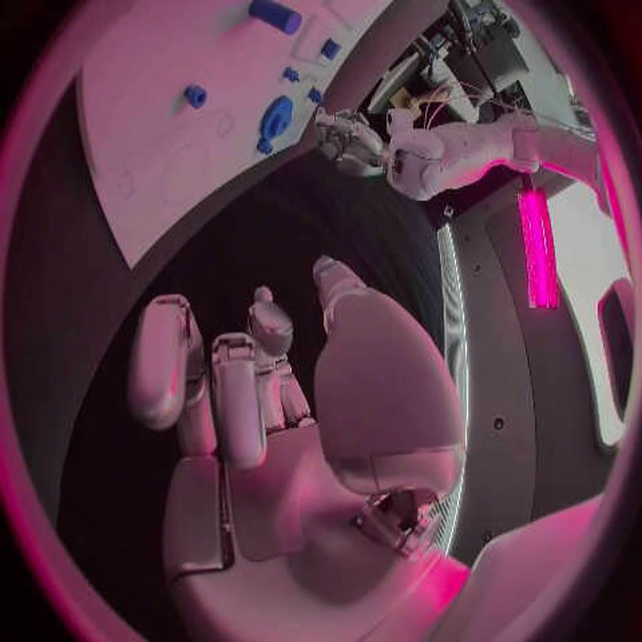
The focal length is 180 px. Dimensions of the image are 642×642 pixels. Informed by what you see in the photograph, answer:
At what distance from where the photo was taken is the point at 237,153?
20.2 centimetres

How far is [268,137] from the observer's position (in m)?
0.215

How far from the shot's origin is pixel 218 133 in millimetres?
143

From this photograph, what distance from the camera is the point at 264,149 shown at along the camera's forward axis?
0.231 meters

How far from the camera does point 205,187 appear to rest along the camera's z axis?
19.3cm

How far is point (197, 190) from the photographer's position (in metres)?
0.182

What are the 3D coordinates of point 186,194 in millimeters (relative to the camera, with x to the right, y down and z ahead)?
(-158, -124, 167)

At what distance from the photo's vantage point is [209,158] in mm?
160

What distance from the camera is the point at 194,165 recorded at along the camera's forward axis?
0.146 m

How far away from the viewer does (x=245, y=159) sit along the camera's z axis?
0.232 metres
